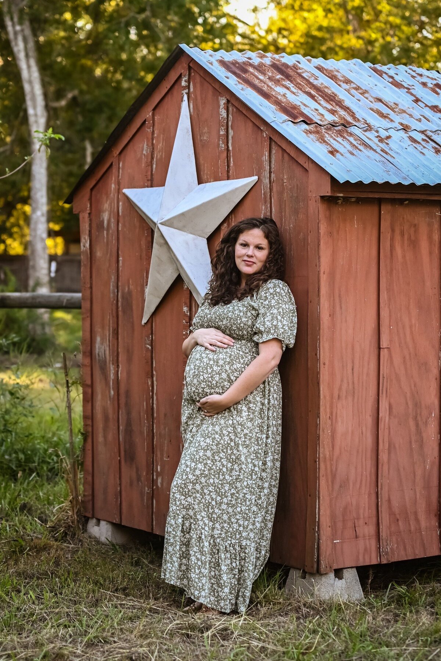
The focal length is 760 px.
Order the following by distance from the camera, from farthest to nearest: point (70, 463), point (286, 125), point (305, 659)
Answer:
point (70, 463)
point (286, 125)
point (305, 659)

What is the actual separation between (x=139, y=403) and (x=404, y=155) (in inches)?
93.6

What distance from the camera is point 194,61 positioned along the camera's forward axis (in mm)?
4820

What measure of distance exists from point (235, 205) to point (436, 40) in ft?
44.8

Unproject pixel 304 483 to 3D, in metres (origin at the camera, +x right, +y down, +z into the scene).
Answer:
(0.46, 0.84, 4.14)

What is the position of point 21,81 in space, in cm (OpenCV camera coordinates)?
(-498, -625, 1898)

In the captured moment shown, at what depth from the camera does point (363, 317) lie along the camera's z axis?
4.18m

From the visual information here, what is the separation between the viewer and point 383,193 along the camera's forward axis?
4.07 m

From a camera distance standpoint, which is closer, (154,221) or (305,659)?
(305,659)

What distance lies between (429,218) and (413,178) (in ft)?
1.38

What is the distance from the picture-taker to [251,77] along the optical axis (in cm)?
464

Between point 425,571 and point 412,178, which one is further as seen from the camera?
point 425,571

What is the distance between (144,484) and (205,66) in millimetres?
2745

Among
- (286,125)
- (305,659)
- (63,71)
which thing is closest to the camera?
(305,659)

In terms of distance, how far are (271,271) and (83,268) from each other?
6.61 feet

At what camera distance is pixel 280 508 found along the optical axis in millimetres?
4328

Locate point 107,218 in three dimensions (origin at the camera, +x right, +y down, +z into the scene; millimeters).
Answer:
(-813, -805, 5469)

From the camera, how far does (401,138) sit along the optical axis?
441cm

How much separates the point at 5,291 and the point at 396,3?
34.6ft

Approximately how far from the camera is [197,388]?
4195mm

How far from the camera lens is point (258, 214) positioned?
441 cm

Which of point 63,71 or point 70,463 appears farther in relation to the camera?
point 63,71

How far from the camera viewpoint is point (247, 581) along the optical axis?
4.09 metres
